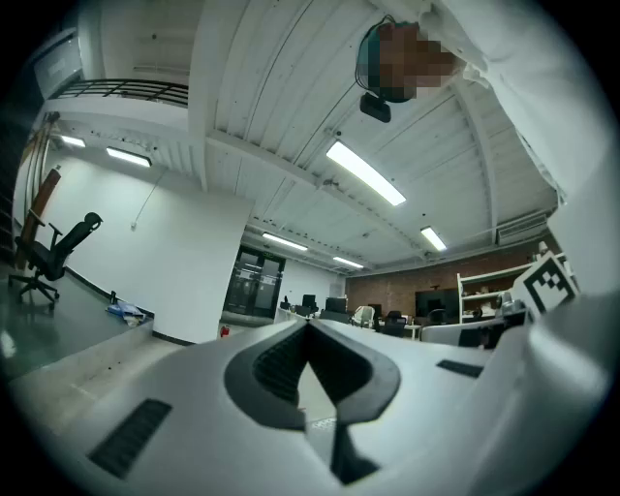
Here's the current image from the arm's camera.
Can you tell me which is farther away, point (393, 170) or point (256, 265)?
point (256, 265)
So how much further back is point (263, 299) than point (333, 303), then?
around 1.79 meters
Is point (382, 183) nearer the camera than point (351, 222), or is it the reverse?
point (382, 183)
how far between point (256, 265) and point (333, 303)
around 2.99 meters
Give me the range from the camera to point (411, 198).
around 2.04 meters
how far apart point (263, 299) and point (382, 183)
around 4.58 meters
